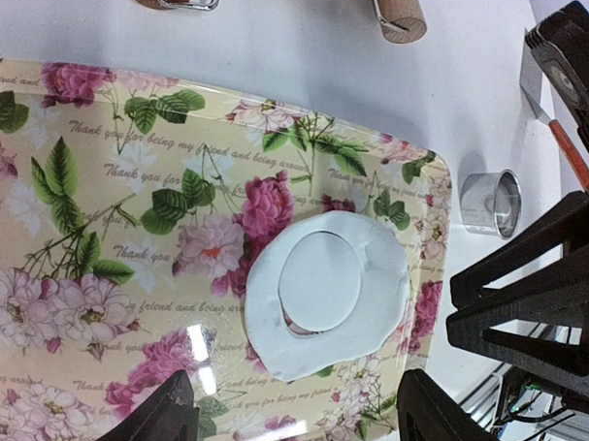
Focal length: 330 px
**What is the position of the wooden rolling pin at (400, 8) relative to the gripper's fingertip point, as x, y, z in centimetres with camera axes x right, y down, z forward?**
(6.1, -18.4, 7.7)

